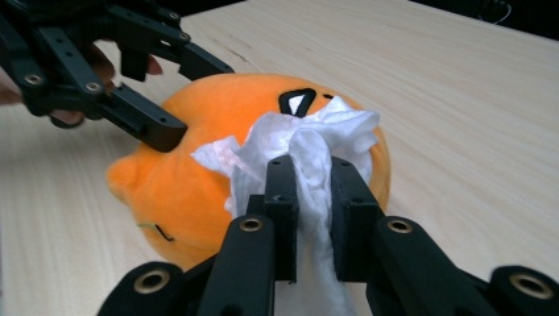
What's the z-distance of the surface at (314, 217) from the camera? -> Around 8.2 cm.
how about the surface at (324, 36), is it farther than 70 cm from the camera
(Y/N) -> N.
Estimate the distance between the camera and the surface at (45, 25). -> 15.2 cm from the camera.
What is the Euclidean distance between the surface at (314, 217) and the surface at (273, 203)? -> I'd say 1.7 cm.
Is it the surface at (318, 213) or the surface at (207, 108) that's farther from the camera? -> The surface at (207, 108) is the farther one.
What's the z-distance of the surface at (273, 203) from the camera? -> It's 7.1 cm away.
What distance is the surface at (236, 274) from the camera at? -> Depth: 5.2 cm.
